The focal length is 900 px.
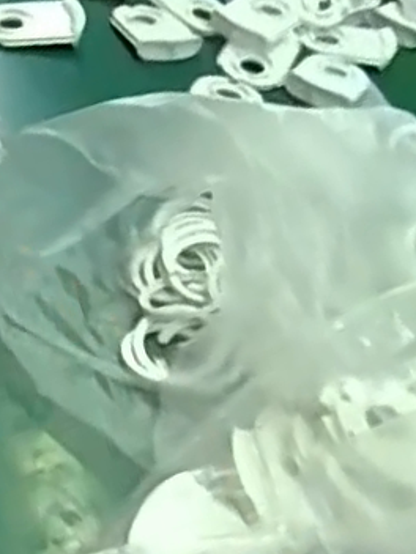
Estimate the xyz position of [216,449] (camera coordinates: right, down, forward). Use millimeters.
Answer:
(4, 84, 437)

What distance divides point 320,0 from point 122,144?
429 mm

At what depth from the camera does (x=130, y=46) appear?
2.527ft

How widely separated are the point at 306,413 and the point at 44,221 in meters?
0.187

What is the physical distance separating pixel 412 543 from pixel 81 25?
0.518 meters

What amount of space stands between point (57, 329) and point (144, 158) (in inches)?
4.31

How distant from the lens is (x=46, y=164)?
519 millimetres

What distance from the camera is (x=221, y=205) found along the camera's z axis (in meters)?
0.462

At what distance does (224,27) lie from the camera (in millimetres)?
801

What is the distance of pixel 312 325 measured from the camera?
477mm

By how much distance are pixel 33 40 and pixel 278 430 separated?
0.418 m

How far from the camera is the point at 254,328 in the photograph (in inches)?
18.92

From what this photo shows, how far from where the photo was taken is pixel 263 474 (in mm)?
438

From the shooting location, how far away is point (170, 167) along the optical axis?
0.515m

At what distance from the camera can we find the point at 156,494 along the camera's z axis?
1.365 ft

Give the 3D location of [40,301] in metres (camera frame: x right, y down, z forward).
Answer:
(-0.097, 0.014, 0.512)

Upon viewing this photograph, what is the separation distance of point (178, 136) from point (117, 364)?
13.2 centimetres

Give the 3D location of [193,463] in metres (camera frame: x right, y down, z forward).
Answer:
(-0.007, 0.090, 0.433)
